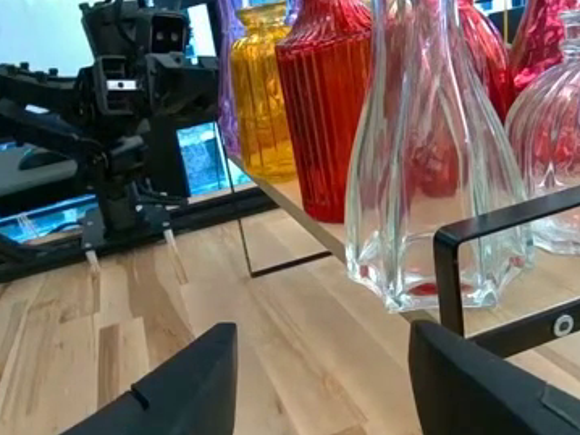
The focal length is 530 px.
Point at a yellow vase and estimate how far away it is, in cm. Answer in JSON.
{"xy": [264, 138], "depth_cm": 36.0}
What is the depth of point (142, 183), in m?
0.799
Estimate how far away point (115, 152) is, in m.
0.678
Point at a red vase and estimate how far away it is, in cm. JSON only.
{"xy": [325, 47], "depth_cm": 23.4}
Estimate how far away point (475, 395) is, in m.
0.077
